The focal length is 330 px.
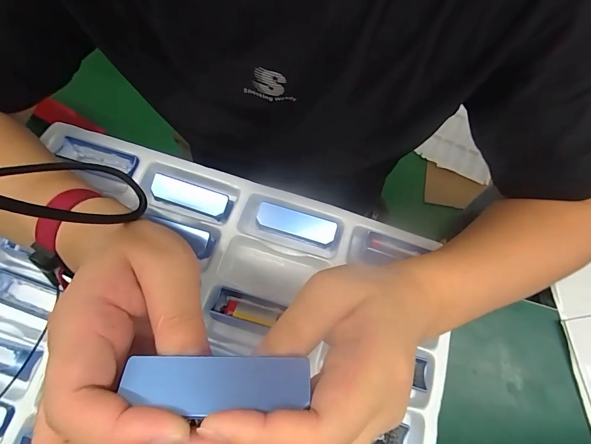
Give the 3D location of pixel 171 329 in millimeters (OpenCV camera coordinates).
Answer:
(-56, 48, 150)

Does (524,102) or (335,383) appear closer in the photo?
(335,383)

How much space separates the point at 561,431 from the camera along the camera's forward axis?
396mm

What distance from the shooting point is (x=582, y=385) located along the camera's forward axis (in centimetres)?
40.4

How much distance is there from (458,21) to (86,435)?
275 millimetres

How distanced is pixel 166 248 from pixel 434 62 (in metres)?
0.211

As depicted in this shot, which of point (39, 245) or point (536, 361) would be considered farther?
point (536, 361)

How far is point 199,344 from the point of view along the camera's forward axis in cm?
15.3

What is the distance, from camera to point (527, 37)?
0.201 meters

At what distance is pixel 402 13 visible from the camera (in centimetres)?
20.4

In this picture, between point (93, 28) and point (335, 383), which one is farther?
point (93, 28)

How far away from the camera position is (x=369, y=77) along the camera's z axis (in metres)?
0.245

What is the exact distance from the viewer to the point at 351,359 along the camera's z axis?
0.139 metres

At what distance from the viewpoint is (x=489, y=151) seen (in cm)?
29.2

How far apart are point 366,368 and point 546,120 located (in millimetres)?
234

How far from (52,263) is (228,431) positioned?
0.180 m

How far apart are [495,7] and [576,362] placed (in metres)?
0.435

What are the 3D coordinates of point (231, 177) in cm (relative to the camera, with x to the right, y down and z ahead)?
(-6.6, -4.6, 34.2)

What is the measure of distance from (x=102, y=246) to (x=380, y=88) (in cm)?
21.8

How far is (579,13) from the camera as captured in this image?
0.608 ft

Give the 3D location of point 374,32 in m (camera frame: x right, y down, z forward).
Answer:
(0.052, -0.123, 0.216)

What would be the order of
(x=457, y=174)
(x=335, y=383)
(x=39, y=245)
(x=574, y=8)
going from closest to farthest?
(x=335, y=383) → (x=574, y=8) → (x=39, y=245) → (x=457, y=174)

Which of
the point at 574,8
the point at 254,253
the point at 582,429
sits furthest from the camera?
the point at 582,429
